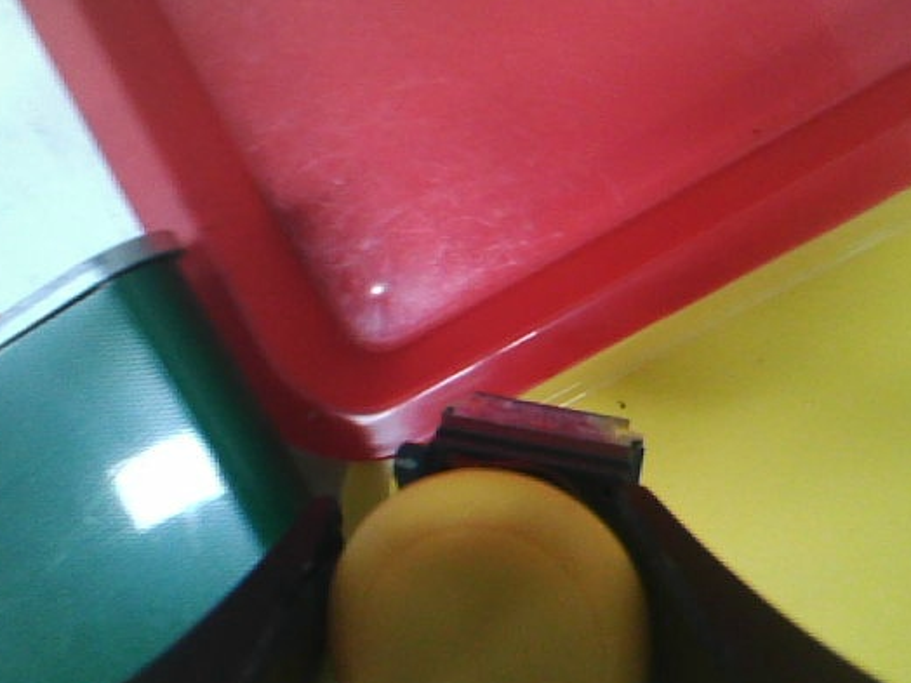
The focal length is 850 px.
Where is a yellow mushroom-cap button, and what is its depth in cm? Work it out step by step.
Pixel: (489, 612)
Opposite edges: (331, 616), (645, 616)
Size in the image = 645 − 331 = 314 px
Physical size ≈ 3.4 cm
Depth = focal length × physical size ÷ size in the image = 850 × 3.4 ÷ 314 = 9.2 cm
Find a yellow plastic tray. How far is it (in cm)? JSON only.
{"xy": [840, 503], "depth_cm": 22.8}
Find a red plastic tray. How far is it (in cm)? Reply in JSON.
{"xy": [614, 141], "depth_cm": 22.7}
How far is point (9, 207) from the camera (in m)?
0.252
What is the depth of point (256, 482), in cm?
17.6
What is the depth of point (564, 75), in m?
0.227
